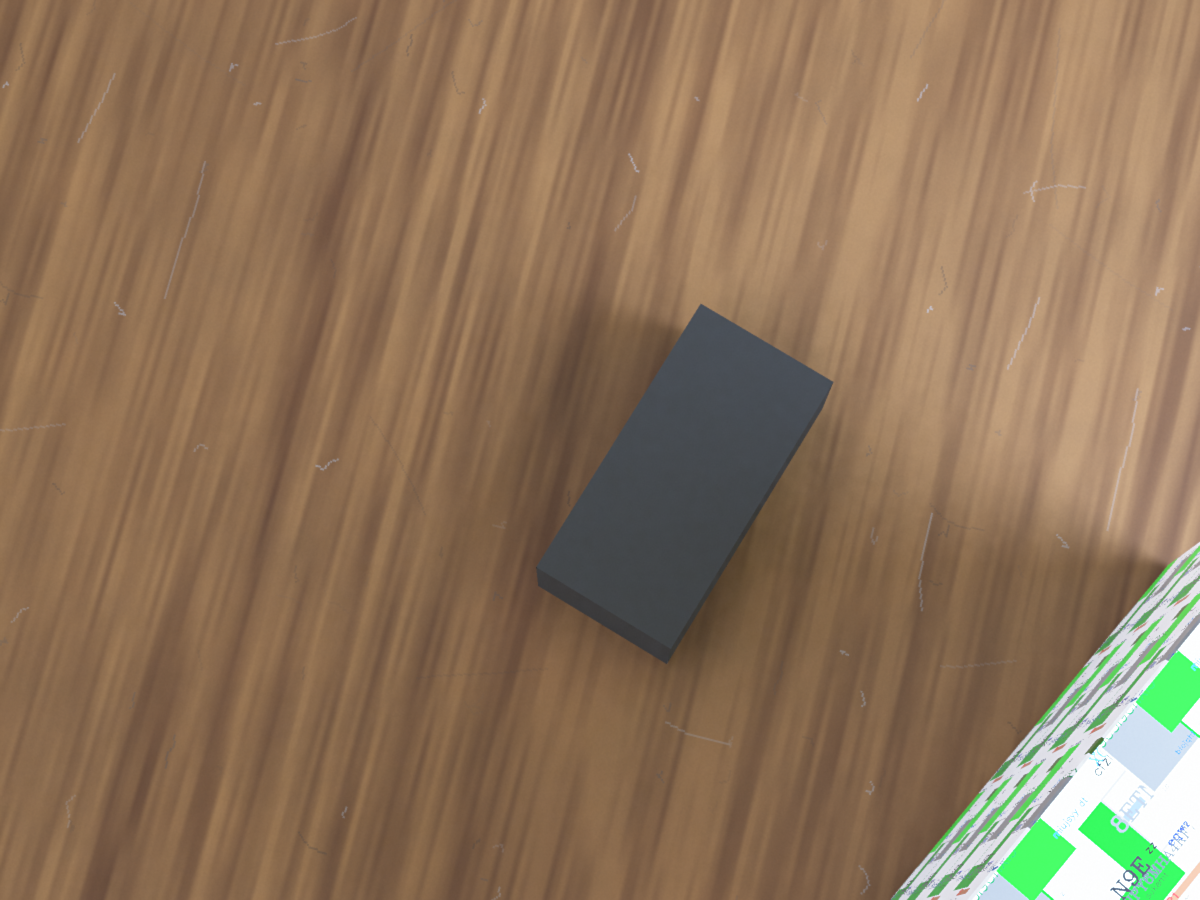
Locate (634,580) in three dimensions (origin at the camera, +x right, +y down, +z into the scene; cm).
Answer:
(1.1, 4.0, 80.8)

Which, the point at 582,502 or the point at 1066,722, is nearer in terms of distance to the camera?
the point at 1066,722

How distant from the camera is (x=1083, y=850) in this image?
2.038 ft

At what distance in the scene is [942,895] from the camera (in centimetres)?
68.3

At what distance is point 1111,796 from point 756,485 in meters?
0.217

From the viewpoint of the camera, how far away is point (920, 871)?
805mm

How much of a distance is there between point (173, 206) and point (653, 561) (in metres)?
0.207

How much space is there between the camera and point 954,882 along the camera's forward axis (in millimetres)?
680

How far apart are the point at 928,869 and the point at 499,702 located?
5.87 inches

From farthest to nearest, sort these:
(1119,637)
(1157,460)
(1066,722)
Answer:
(1157,460) > (1119,637) > (1066,722)

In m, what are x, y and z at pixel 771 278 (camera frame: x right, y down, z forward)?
(0.057, -0.057, 0.868)

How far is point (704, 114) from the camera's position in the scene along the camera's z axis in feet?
2.885

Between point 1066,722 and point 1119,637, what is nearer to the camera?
point 1066,722

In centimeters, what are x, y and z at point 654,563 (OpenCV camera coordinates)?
(1.7, 3.5, 80.9)

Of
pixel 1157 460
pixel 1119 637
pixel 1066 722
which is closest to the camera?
pixel 1066 722

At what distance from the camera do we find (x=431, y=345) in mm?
863

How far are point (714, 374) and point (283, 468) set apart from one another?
14.7cm

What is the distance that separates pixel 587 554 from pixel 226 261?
0.164 meters

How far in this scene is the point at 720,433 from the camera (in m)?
0.818

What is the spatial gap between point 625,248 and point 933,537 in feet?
0.460

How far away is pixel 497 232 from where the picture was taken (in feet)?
2.856

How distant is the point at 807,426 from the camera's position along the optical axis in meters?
0.826

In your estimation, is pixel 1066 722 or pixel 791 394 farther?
pixel 791 394
